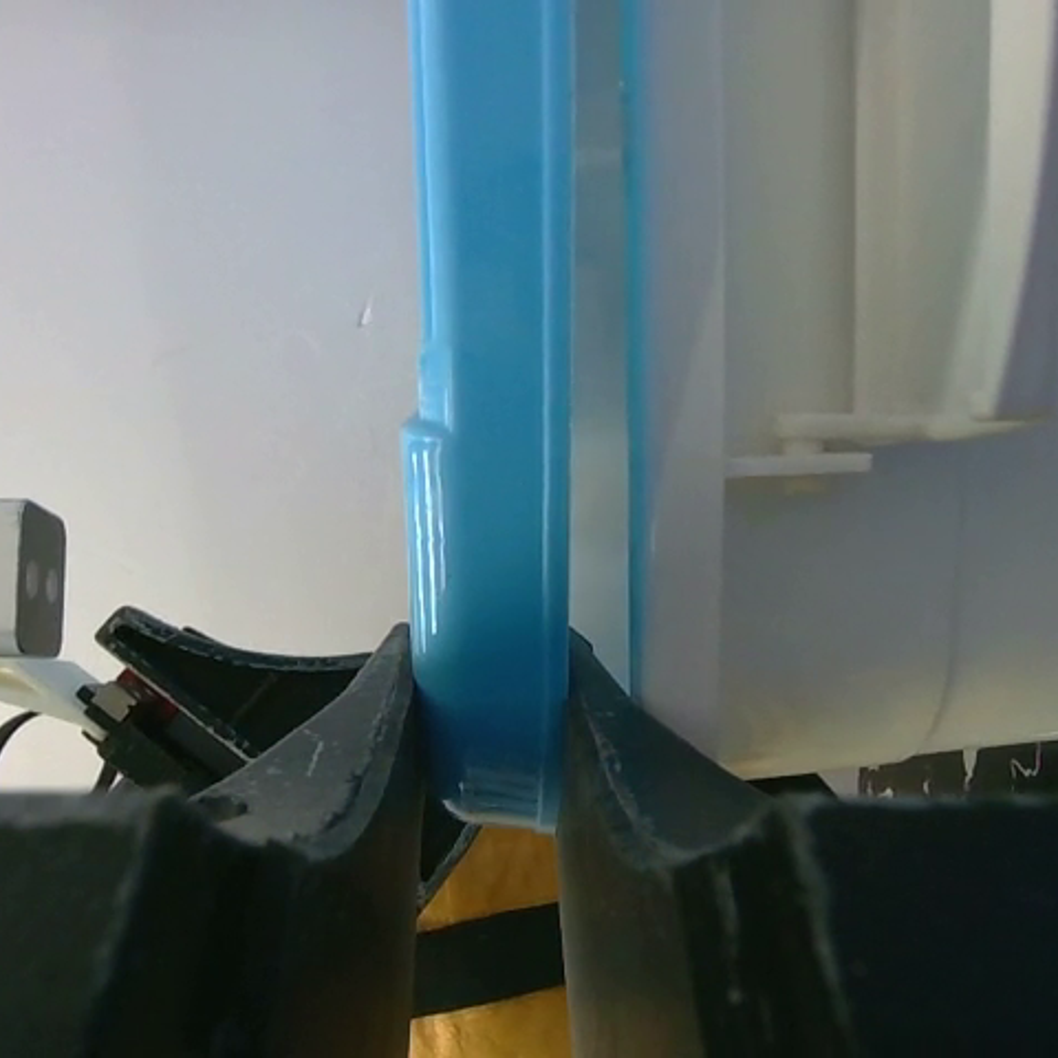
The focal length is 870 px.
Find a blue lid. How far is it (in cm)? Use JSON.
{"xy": [492, 65], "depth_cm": 9.5}
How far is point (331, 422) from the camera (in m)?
0.50
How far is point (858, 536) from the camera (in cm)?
11.4
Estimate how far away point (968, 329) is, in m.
0.10
